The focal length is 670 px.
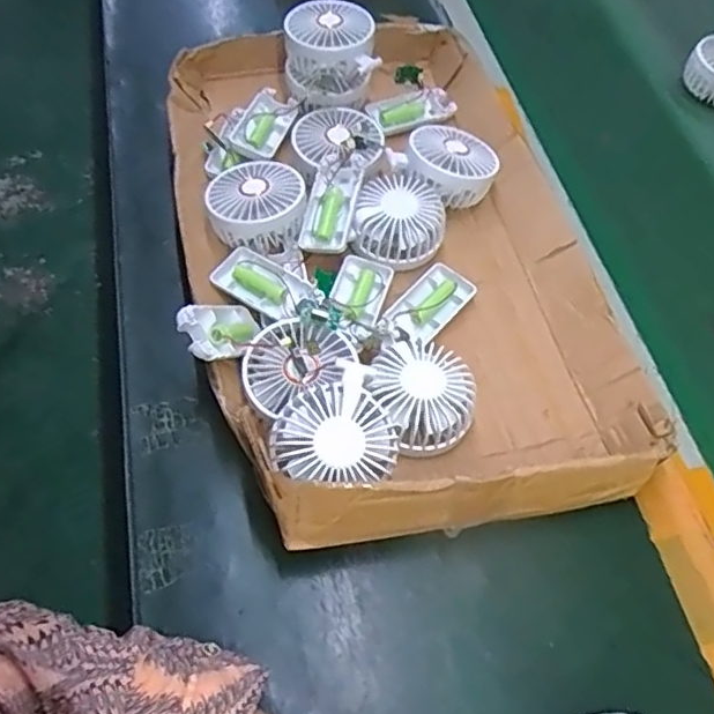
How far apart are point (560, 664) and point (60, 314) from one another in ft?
3.940

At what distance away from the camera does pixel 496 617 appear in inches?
18.44

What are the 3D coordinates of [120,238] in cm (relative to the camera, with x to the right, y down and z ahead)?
(-21.5, -10.8, 60.3)

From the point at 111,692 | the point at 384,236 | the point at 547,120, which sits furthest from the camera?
the point at 547,120

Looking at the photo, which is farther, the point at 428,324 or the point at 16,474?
the point at 16,474

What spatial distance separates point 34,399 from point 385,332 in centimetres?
100.5

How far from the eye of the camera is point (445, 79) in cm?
74.4

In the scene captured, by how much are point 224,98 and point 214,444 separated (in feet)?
1.357

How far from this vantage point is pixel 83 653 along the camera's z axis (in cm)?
36.5

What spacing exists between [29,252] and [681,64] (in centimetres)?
120.8

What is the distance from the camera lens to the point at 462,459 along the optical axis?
522 mm

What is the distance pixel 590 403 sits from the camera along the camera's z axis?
0.550 meters

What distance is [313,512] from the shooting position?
1.421 feet

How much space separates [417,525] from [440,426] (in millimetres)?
80

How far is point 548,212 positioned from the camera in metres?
0.635

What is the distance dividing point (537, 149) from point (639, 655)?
0.476m

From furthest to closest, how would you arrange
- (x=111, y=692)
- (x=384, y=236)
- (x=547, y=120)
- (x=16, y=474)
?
1. (x=16, y=474)
2. (x=547, y=120)
3. (x=384, y=236)
4. (x=111, y=692)

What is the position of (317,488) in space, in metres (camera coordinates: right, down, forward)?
(-0.025, 0.083, 0.426)

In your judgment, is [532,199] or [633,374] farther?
[532,199]

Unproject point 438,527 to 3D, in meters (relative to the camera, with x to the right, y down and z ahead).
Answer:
(0.055, 0.116, 0.463)

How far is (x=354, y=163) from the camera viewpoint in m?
0.604

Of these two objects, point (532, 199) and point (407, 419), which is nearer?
point (407, 419)

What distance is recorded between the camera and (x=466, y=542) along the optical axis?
0.492 metres
